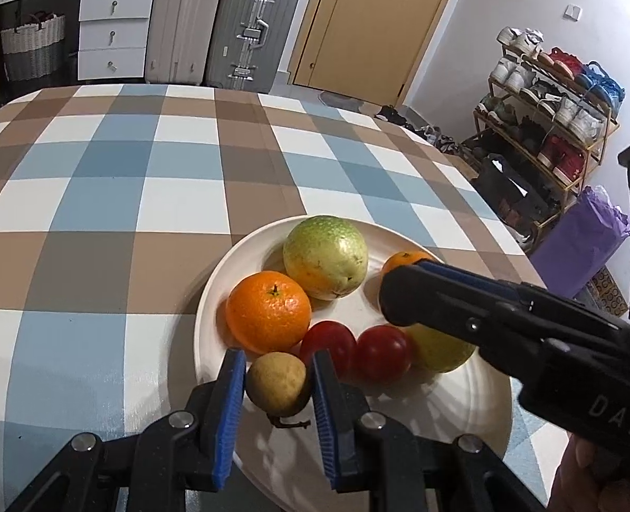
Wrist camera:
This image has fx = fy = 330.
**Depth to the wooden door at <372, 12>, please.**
174.6 cm, roughly.

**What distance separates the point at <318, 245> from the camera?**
Looks like 17.0 cm.

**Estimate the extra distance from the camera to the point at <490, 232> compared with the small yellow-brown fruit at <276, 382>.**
The point at <490, 232> is farther by 27.9 cm.

